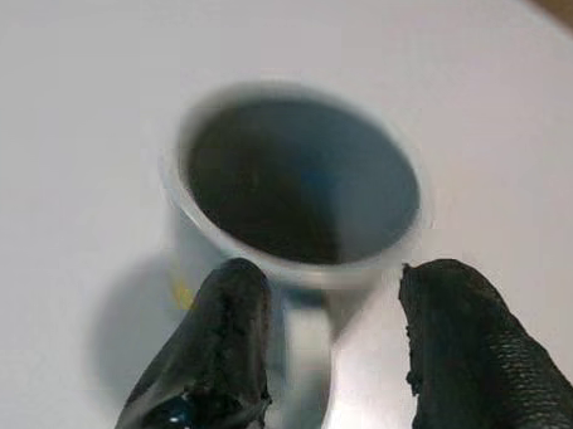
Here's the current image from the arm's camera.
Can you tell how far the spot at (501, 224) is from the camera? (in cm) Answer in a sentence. The distance between the lens and the spot at (501, 224) is 27.6 centimeters.
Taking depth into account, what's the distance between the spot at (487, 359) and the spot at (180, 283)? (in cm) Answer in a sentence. The actual distance between the spot at (487, 359) and the spot at (180, 283) is close to 10.4 centimeters.
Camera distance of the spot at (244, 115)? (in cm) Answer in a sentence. The spot at (244, 115) lies at roughly 17.1 centimeters from the camera.
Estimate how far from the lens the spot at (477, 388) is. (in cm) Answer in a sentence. Seen from the camera, the spot at (477, 388) lies at a depth of 6.3 centimeters.
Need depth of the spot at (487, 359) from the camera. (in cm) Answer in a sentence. Along the camera's viewing axis, the spot at (487, 359) is 6.4 centimeters out.
